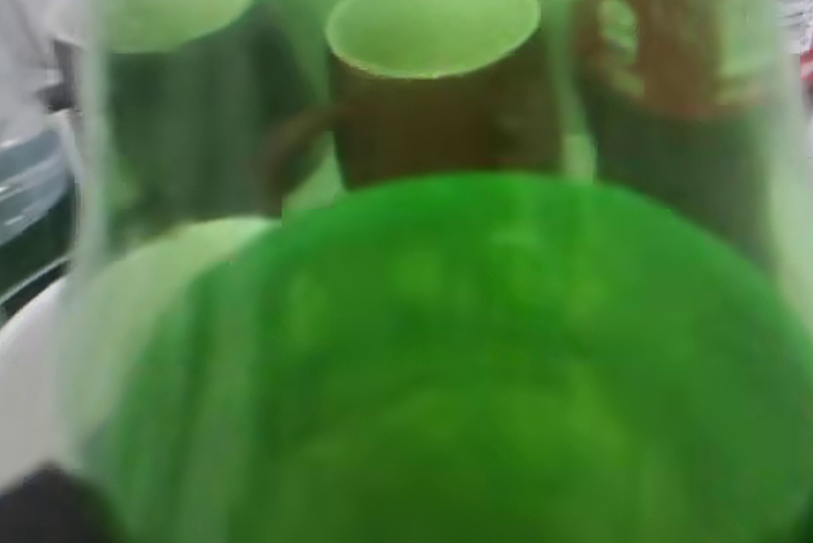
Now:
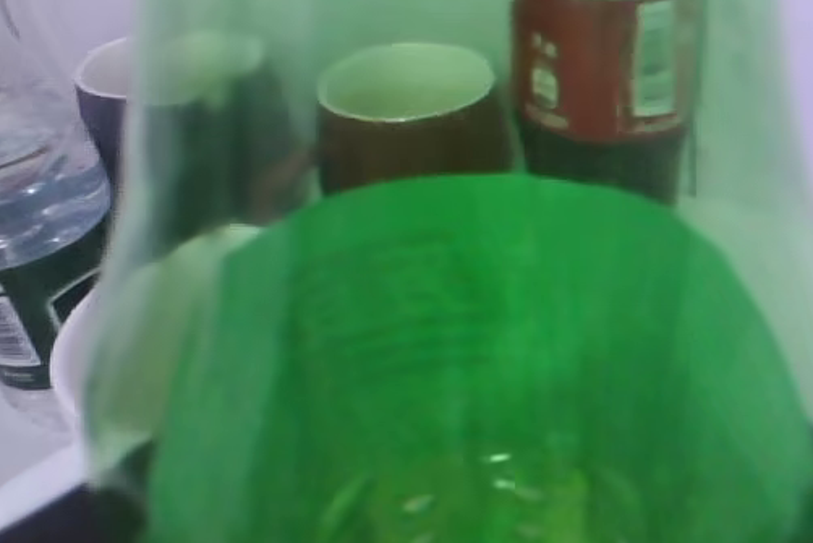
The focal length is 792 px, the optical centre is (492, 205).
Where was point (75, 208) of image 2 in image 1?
[22, 186]
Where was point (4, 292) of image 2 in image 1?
out of view
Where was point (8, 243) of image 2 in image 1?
out of view
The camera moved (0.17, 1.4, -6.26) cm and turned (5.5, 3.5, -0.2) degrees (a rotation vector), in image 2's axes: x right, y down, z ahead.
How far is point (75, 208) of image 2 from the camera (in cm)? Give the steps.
Same point in image 1: (22, 186)
Lens distortion: small
Without the rotation = (22, 186) rotated by (-5.5, -3.5, 0.2) degrees = (-47, 261)
Parallax in x = -47 - 75 = -122 px
Pixels from centre = -47 - 492 = -539 px
Depth = (focal length * move right - pixels from centre * move ahead) / parallax = (792 * 0.17 - (-539) * (-6.26)) / (-122) = (134.64 - 3374.14) / (-122) = -3239.5 / (-122) = 26.6 cm
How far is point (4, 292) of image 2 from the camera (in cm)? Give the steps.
Same point in image 1: out of view, so can't triangulate
Depth by eye ≈ 25.4 cm
